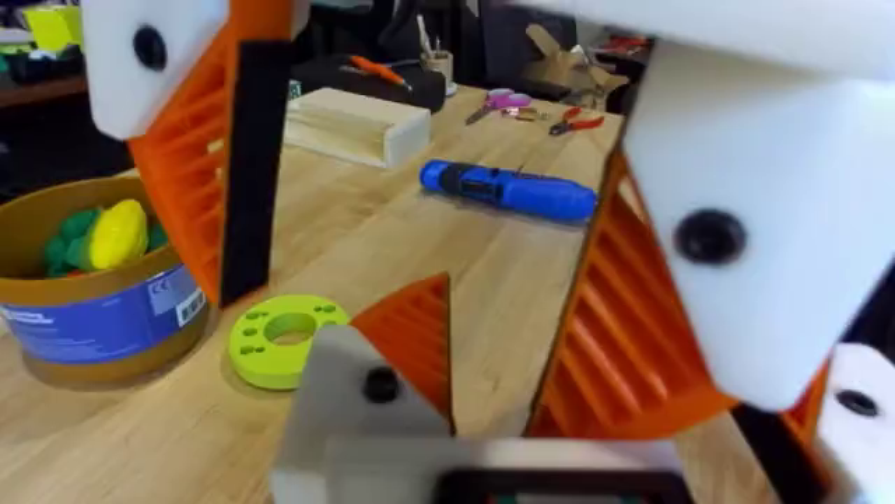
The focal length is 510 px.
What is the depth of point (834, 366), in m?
0.15
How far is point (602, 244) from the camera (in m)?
0.12
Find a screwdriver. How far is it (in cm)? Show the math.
Pixel: (511, 189)
Edges: (503, 211), (511, 169)
Size in the image = sqrt((511 - 503)^2 + (211 - 169)^2) = 43 px
Real size: about 4.8 cm
Depth = focal length * real size / size in the image = 510 * 4.8 / 43 = 56.9 cm
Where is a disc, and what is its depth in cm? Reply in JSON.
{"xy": [287, 336], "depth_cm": 39.6}
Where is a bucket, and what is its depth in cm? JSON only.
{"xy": [84, 300], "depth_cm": 30.1}
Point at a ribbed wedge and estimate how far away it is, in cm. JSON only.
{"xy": [409, 343], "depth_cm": 14.0}
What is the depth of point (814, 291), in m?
0.09
